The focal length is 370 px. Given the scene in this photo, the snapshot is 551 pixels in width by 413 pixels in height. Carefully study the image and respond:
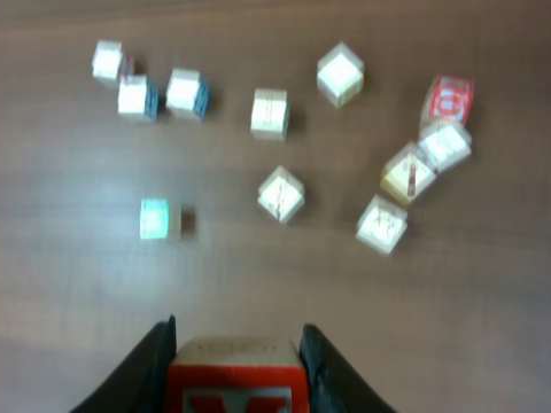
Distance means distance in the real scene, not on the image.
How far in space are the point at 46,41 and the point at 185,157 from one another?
252 millimetres

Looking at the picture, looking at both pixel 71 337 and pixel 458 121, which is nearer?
pixel 458 121

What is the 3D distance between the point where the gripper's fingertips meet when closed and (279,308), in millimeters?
263

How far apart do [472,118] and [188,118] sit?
27.3 cm

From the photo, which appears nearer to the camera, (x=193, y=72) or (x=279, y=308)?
(x=279, y=308)

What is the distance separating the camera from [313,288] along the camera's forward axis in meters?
0.349

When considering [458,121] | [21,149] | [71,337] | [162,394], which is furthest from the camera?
[21,149]

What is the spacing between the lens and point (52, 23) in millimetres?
439

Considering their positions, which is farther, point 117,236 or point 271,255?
point 117,236

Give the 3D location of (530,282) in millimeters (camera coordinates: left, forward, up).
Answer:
(-209, 326, -63)

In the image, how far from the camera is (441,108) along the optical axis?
0.326 meters

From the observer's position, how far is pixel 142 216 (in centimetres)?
35.1

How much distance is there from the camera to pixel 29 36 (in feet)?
1.450

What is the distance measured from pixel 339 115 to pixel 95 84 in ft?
0.922

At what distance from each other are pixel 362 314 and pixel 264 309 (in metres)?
0.088

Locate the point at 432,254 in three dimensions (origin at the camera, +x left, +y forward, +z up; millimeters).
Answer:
(-136, 339, -42)

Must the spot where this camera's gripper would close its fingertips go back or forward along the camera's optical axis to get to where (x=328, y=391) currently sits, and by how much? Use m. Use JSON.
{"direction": "back", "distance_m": 0.027}

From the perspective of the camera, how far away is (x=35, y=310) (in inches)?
15.10

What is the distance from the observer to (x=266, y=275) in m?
0.356

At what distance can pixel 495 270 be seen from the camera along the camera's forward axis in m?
0.331

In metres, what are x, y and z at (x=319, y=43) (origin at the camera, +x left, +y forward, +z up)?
(-0.044, 0.384, 0.167)

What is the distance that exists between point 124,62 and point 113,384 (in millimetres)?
404

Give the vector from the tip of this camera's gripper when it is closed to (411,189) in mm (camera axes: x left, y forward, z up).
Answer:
(-121, 225, 48)

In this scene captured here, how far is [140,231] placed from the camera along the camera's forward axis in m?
0.381

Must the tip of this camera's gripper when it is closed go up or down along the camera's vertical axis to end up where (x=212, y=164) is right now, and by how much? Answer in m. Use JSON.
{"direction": "up", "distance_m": 0.078}

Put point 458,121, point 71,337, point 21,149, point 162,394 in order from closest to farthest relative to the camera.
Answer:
point 162,394 → point 458,121 → point 71,337 → point 21,149

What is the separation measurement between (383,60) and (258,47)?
5.00 inches
